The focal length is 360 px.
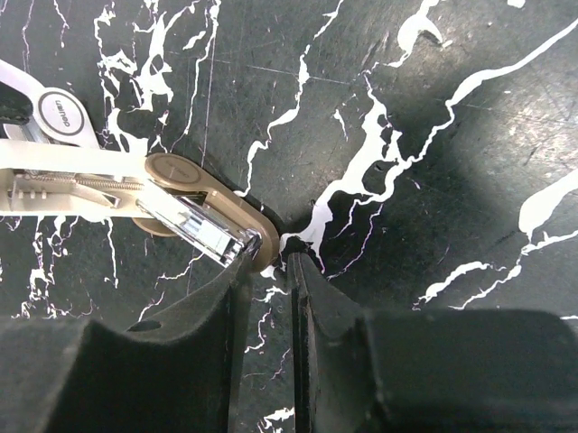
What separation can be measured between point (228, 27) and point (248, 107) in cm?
3.1

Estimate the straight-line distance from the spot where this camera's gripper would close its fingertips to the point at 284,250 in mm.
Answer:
10

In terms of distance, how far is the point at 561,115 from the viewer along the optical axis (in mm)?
104

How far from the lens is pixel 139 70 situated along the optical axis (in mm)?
158

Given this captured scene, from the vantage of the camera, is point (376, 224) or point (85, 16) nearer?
point (376, 224)

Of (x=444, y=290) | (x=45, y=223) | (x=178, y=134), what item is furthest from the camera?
(x=45, y=223)

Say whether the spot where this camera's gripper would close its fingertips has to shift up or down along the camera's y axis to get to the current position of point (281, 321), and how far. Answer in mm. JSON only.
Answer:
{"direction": "down", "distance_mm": 32}

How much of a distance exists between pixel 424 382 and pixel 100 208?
14.4cm

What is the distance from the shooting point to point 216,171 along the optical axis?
15.8 centimetres

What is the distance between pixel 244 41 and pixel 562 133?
0.112 metres

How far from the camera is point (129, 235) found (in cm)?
19.3

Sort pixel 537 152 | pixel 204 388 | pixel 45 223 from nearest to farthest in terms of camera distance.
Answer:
pixel 204 388, pixel 537 152, pixel 45 223

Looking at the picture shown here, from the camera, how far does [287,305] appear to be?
16.4cm

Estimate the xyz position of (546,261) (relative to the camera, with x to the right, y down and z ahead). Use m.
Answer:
(0.086, 0.014, 0.117)

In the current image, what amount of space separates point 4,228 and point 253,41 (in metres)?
0.223

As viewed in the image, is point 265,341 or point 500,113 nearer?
point 500,113

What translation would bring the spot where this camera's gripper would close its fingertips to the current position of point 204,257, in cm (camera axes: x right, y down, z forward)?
(-3.4, 0.2, 2.7)

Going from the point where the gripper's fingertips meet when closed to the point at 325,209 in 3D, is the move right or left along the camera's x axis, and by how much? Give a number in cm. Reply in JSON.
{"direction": "right", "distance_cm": 2.2}

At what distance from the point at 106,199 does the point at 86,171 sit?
0.016 metres

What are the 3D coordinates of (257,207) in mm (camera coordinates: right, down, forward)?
(-14, -6, 155)

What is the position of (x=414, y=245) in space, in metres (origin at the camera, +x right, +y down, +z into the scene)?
(0.047, 0.010, 0.133)

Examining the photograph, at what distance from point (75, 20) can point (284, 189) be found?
127 millimetres

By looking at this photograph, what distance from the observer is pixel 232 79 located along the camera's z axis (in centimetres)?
14.2

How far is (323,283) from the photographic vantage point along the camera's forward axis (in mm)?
105

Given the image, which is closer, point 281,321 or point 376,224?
point 376,224

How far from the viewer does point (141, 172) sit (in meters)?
0.142

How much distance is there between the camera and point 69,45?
17.0 centimetres
